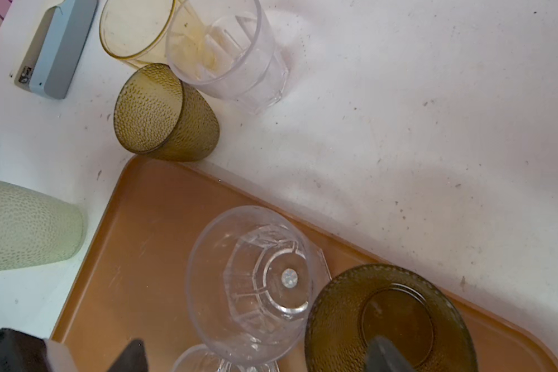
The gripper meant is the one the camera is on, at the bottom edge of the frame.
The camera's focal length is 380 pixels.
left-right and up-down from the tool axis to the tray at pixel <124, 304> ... Left by 11.6 centimetres, down by 20.1 centimetres.
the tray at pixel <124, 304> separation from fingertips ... 30.4 centimetres.
